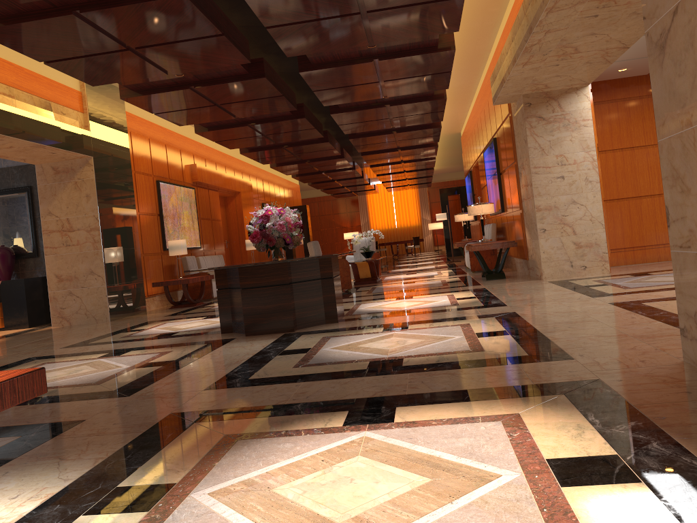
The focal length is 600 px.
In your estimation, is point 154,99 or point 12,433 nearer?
point 12,433

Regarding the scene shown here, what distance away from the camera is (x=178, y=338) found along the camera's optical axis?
6715 mm

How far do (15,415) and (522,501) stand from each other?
3.22 metres

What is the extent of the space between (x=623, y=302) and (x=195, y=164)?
432 inches

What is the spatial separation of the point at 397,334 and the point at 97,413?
2.59 m

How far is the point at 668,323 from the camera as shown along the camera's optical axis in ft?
14.3

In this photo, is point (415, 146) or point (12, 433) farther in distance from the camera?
point (415, 146)

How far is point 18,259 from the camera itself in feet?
37.0

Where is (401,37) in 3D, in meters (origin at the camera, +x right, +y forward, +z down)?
(0.66, 7.41, -2.45)

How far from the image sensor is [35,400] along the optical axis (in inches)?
163

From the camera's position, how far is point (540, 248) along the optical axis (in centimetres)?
881

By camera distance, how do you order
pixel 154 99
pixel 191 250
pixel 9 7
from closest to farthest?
1. pixel 9 7
2. pixel 154 99
3. pixel 191 250

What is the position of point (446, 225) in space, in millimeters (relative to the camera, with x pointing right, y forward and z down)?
(3539, 21852, -421)

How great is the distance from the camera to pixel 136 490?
7.34ft

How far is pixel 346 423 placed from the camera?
109 inches

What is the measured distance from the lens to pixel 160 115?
32.5 ft

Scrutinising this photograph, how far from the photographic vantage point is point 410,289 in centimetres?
984

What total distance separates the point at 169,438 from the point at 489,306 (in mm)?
4358

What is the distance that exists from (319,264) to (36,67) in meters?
5.63

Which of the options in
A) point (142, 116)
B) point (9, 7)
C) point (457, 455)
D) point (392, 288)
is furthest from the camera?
point (142, 116)

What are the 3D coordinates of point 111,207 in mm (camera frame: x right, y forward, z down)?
(-4080, 10405, -517)

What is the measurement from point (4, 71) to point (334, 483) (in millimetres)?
8174

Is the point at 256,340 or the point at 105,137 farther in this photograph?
the point at 105,137
